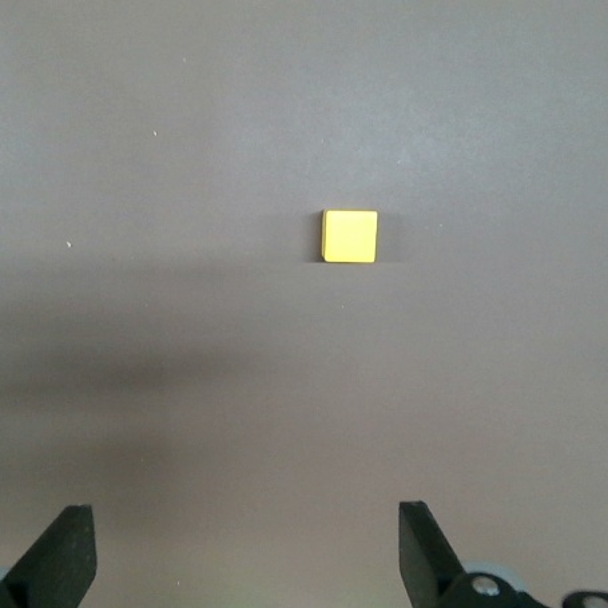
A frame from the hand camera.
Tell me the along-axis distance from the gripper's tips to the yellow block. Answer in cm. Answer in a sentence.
To be level with the yellow block, the gripper must still advance 36.0 cm.
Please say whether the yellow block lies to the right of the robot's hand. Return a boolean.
true
